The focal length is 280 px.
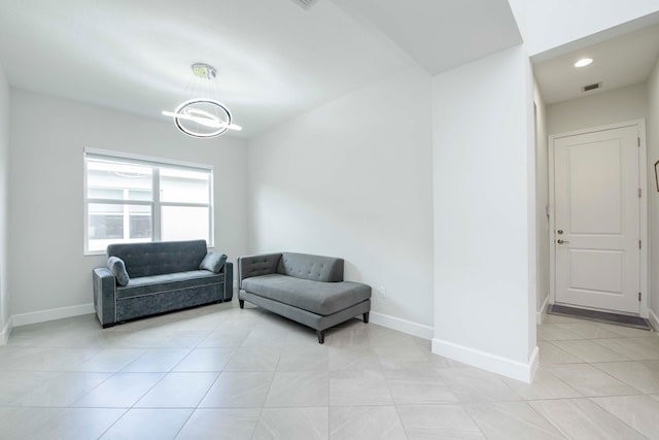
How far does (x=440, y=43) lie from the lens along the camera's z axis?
2061 millimetres

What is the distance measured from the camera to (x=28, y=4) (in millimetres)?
2084

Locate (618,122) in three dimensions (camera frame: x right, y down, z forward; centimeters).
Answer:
(350, -119, 334)

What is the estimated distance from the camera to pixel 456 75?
238 cm

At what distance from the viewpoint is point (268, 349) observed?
8.68 feet

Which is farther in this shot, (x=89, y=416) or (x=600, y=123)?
(x=600, y=123)

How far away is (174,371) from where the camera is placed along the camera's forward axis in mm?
2271

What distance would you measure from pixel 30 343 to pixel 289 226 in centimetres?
317

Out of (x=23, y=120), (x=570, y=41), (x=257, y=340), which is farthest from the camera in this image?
(x=23, y=120)

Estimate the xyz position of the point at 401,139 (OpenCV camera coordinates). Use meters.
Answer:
(0.80, -0.90, 3.08)

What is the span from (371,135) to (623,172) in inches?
122

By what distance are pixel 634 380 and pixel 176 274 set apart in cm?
500

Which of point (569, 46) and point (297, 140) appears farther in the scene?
point (297, 140)

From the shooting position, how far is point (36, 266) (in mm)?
3508

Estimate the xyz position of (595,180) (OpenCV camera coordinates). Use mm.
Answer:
(3411, -501, 3529)

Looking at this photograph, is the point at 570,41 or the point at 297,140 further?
the point at 297,140

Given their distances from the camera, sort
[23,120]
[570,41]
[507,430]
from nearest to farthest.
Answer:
[507,430], [570,41], [23,120]

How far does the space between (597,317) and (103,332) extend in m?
5.72

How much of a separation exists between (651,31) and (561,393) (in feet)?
9.78

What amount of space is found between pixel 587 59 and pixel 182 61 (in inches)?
159

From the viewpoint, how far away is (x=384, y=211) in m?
3.23

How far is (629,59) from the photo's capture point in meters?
2.69

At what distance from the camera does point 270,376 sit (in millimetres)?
2176
